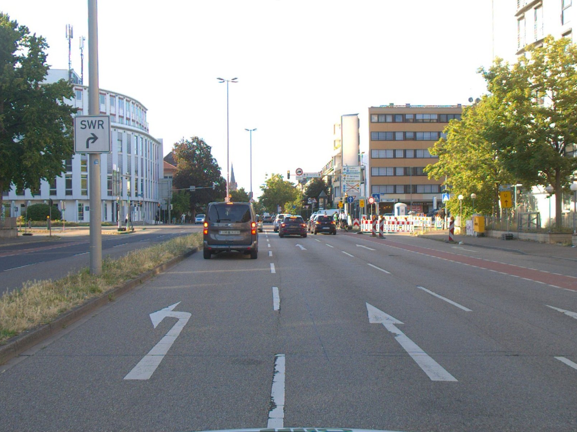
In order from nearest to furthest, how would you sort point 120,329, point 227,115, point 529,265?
1. point 120,329
2. point 529,265
3. point 227,115

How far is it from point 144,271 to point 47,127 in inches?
1199

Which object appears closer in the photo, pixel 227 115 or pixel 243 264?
pixel 243 264

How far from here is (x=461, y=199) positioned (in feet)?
143

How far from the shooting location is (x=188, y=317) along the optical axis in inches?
347

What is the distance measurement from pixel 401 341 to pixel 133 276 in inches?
284

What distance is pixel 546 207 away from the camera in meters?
40.5

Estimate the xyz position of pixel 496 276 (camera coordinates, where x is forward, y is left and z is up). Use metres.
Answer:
(15.24, -5.40, -1.50)

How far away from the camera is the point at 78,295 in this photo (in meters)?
9.55

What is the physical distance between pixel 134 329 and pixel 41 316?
1199mm

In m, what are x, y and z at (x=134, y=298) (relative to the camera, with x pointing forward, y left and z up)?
(10.65, 2.83, -1.45)

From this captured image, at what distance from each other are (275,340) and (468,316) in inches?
133

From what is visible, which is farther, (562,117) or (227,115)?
(227,115)

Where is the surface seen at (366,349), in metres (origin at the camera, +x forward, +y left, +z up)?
(6.76, -0.90, -1.47)

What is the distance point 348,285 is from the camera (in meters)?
12.8

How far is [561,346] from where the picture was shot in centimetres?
701

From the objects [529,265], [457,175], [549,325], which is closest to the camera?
[549,325]

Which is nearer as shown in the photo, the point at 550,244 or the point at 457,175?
the point at 550,244

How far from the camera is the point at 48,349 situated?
665 centimetres

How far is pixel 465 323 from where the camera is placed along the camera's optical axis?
836cm

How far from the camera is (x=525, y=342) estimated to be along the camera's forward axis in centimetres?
719

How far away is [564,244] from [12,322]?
26052 millimetres

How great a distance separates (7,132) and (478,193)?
34369 mm
